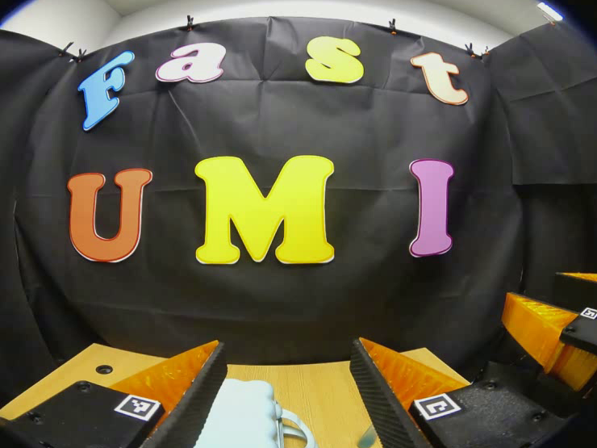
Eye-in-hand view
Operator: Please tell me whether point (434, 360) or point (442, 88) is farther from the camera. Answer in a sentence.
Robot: Given point (434, 360) and point (442, 88), the farther one from the lens is point (442, 88).
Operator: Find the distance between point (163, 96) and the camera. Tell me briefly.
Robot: The range from the camera to point (163, 96) is 60.4 centimetres.
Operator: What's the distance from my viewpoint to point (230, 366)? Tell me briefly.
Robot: Point (230, 366) has a depth from the camera of 58.9 centimetres.
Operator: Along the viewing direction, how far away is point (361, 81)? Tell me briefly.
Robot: Measured from the camera, point (361, 81) is 67.0 centimetres away.
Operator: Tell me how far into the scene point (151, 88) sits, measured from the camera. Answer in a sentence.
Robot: The distance from the camera to point (151, 88) comes out to 60.0 centimetres.
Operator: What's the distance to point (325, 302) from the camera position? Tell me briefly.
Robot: Looking through the camera, point (325, 302) is about 60.5 centimetres away.
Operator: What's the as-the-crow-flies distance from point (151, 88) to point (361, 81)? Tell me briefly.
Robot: The distance from point (151, 88) to point (361, 81) is 65.0 centimetres.
